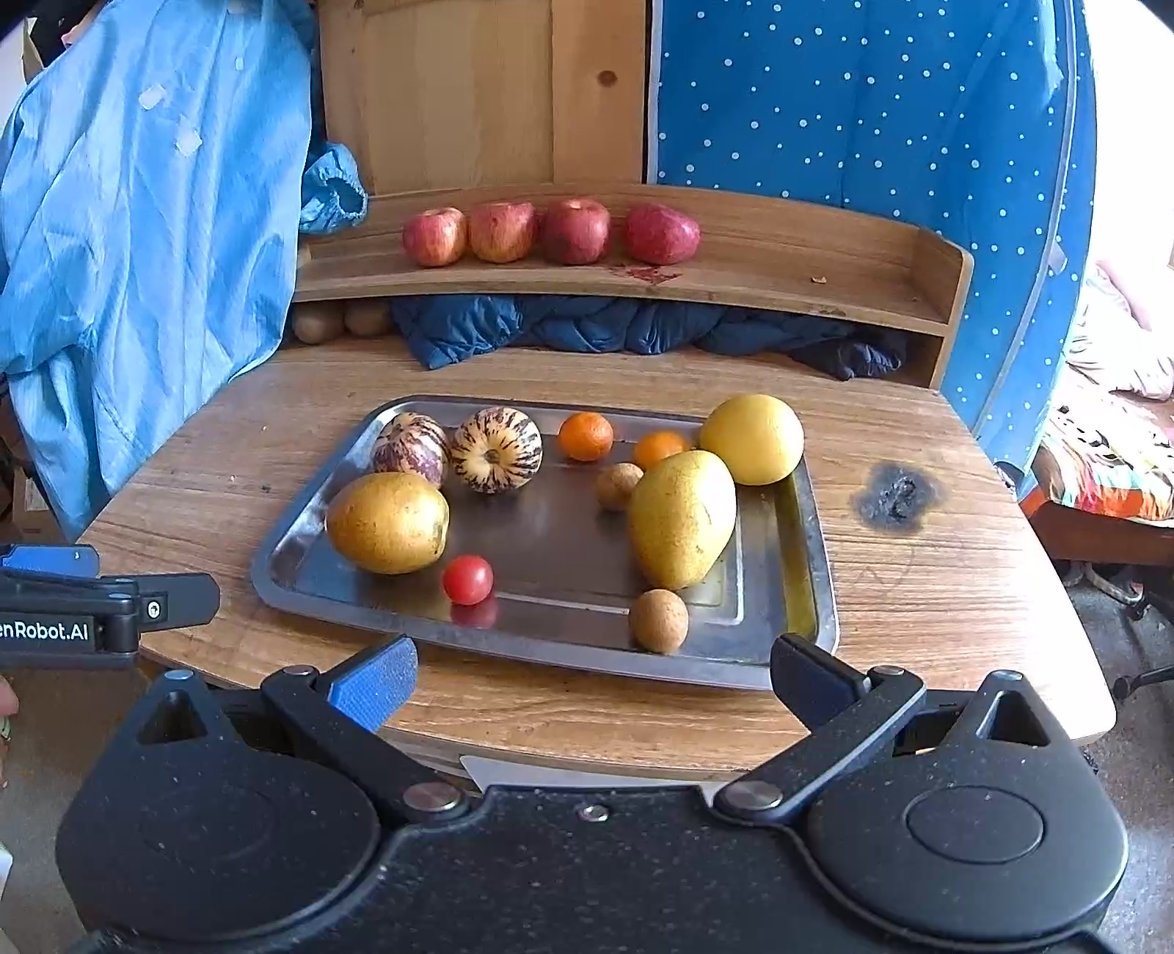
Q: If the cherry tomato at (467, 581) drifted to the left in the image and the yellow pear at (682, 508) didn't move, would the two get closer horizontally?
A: no
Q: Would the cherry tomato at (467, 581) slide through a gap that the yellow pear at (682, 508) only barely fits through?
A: yes
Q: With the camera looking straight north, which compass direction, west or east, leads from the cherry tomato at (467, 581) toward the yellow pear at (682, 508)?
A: east
